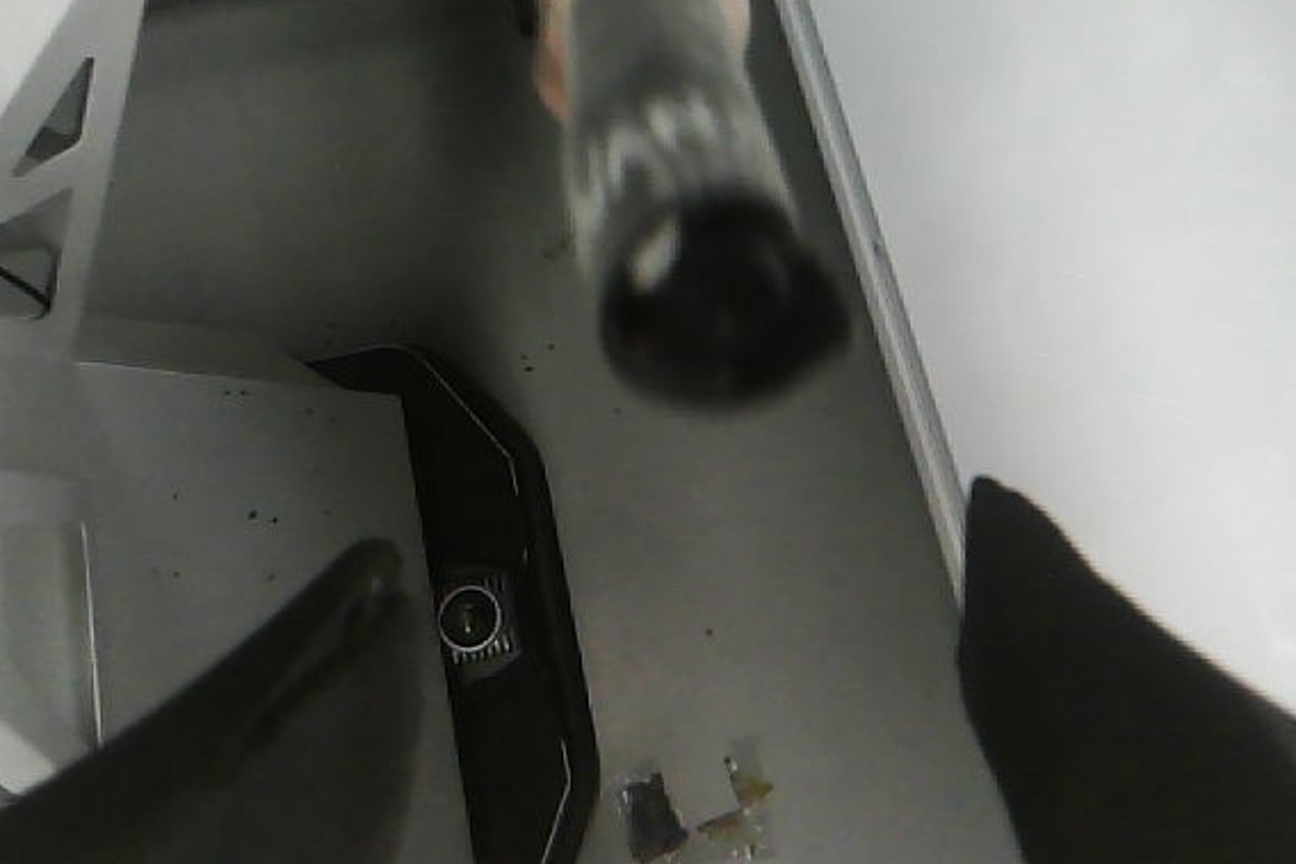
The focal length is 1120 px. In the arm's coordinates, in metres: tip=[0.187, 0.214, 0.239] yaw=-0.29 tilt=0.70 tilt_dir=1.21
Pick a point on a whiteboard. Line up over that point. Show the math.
Whiteboard: at (1139, 131)
Going straight down, the gripper lands at: (638, 704)
Gap right in the image ≈ 0.156 m
Gap up in the image ≈ 0.163 m
Image right, in the arm's axes = (cos(yaw), sin(yaw)) = (cos(-0.29), sin(-0.29)) = (0.958, -0.286)
Image up, in the arm's axes = (-sin(yaw), cos(yaw)) = (0.286, 0.958)
Move = gap right × image right + gap up × image up = 0.156 × (0.958, -0.286) + 0.163 × (0.286, 0.958) = (0.196, 0.112) m
New position = tip + move = (0.187, 0.214) + (0.196, 0.112) = (0.383, 0.326) m
Distance to move = √(0.196² + 0.112²) = 0.226 m
Already lined up (within 0.02 m)? 0.226 ≥ 0.02, so no
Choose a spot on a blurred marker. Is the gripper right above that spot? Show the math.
Blurred marker: at (671, 176)
Going straight down, the gripper lands at: (638, 704)
Gap right in the image ≈ -0.003 m
Gap up in the image ≈ 0.036 m
Image right, in the arm's axes = (cos(yaw), sin(yaw)) = (cos(-0.29), sin(-0.29)) = (0.958, -0.286)
Image up, in the arm's axes = (-sin(yaw), cos(yaw)) = (0.286, 0.958)
Move = gap right × image right + gap up × image up = -0.003 × (0.958, -0.286) + 0.036 × (0.286, 0.958) = (0.007, 0.035) m
New position = tip + move = (0.187, 0.214) + (0.007, 0.035) = (0.194, 0.249) m
Distance to move = √(0.007² + 0.035²) = 0.036 m
Lined up (within 0.02 m)? 0.036 ≥ 0.02, so no
